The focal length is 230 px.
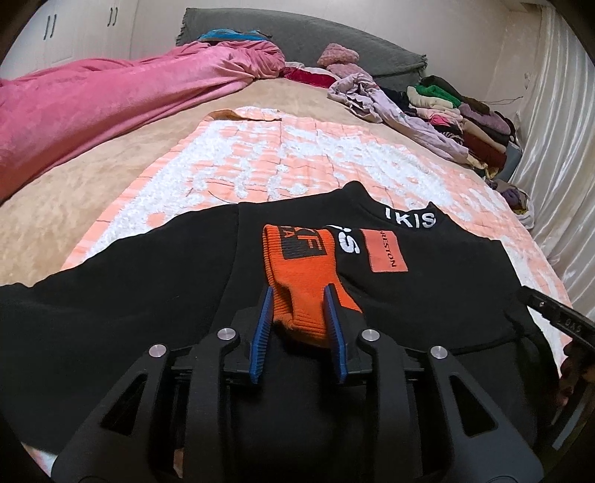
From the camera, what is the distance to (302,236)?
161 millimetres

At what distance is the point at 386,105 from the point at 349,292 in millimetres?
902

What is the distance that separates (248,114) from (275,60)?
3.651 ft

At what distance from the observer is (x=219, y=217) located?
170mm

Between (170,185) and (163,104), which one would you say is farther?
(163,104)

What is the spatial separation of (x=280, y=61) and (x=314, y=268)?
1560 mm

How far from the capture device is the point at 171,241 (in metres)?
0.142

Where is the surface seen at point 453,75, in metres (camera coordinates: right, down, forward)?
(1.543, -1.596, 1.439)

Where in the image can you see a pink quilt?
[112, 97]

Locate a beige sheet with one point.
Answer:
(93, 178)

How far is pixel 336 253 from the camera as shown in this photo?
16.6 centimetres

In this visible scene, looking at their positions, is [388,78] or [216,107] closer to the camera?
[216,107]

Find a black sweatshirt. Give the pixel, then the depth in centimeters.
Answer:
(149, 297), 11.2 centimeters

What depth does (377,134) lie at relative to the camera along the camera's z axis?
0.603 metres

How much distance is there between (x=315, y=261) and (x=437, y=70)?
244.6 cm

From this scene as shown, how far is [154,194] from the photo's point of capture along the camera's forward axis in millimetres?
195

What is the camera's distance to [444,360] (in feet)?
0.188

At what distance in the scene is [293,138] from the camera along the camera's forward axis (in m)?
0.384

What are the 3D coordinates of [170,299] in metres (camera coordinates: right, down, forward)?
(-0.074, 0.037, 0.115)

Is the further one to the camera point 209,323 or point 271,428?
point 209,323
